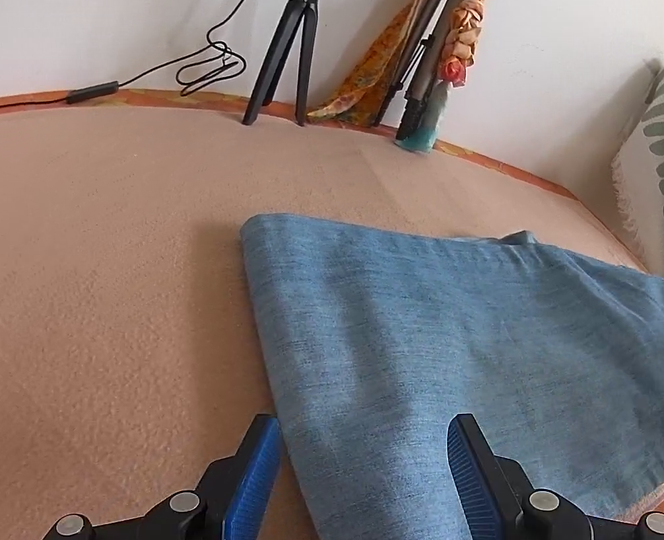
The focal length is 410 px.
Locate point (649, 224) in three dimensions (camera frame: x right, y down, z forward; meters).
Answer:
(0.644, -0.116, 0.642)

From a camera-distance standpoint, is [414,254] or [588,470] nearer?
[588,470]

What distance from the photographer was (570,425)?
19.9cm

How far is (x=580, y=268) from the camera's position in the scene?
0.336 metres

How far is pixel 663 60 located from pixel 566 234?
2.012ft

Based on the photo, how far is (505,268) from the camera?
31.4 cm

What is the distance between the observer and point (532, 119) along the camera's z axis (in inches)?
26.85

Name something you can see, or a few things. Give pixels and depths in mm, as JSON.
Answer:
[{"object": "orange scarf", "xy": [466, 26], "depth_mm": 441}, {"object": "tripod", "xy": [307, 12], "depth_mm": 407}, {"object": "peach blanket", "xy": [43, 289], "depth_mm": 187}]

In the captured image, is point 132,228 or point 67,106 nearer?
point 132,228

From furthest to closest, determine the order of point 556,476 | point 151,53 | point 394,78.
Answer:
point 394,78
point 151,53
point 556,476

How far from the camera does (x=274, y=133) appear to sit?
1.472ft

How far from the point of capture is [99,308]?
19.1cm

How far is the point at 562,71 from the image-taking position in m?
0.615

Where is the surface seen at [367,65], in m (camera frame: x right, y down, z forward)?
(0.046, -0.301, 0.539)

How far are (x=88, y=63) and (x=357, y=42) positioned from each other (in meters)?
0.384

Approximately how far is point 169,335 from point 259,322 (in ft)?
0.158

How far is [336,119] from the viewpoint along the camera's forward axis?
55.6cm

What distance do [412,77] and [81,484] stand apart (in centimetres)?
60.6
